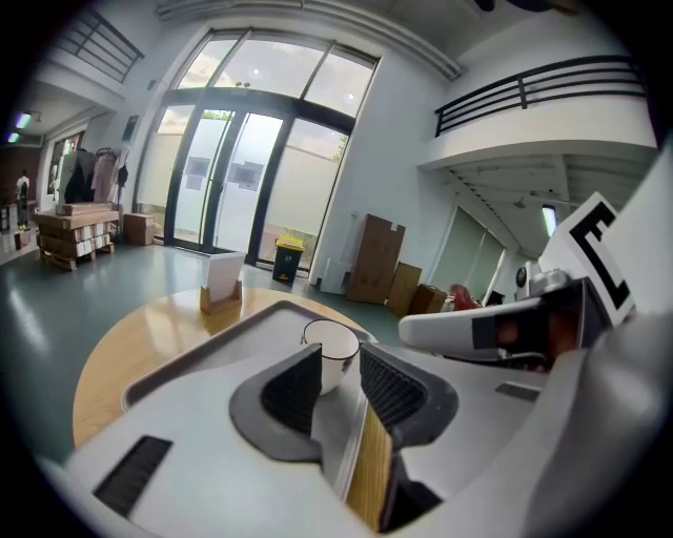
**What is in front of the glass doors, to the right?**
A dark bin with a yellow top

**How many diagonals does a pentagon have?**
A pentagon has five diagonals.

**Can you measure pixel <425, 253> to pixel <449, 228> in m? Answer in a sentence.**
The direct distance between pixel <425, 253> and pixel <449, 228> works out to 0.77 m.

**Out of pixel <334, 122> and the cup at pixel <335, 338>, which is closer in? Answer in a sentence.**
Looking at pixel <334, 122> and the cup at pixel <335, 338>, the camera sits closer to the cup at pixel <335, 338>.

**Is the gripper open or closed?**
The gripper is open, with a gap between its fingers.

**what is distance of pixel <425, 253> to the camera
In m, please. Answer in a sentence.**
Pixel <425, 253> is at a depth of 2.77 m.

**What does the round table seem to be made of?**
It seems to be made of light-coloured wood.

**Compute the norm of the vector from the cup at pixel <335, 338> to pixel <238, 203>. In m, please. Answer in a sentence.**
The distance of the cup at pixel <335, 338> from pixel <238, 203> is about 2.61 m.

